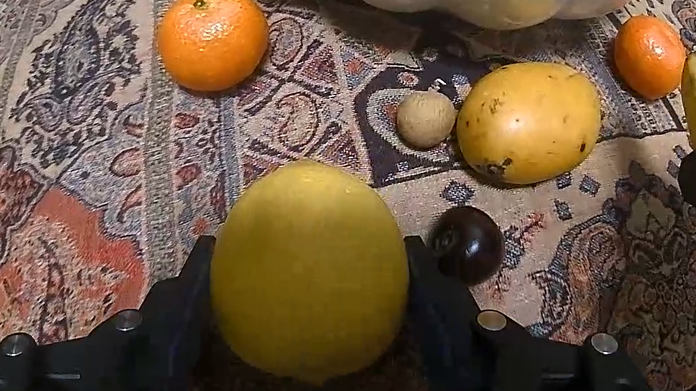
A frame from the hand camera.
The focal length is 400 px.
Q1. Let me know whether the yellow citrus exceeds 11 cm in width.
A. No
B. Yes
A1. A

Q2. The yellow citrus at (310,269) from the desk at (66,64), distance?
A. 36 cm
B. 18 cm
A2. B

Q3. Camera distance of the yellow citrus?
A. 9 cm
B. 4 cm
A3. A

